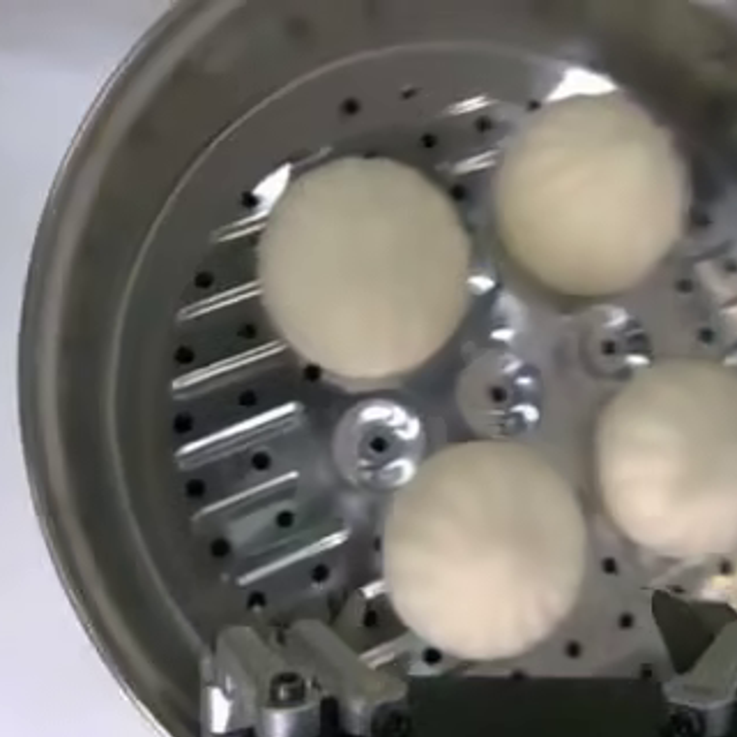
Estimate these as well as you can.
Width-wise, the smooth creamy-white dough bun @ (362, 254) comes in at 7.4 cm.
Along the camera's viewing axis, the smooth creamy-white dough bun @ (362, 254) is 25.7 cm out.
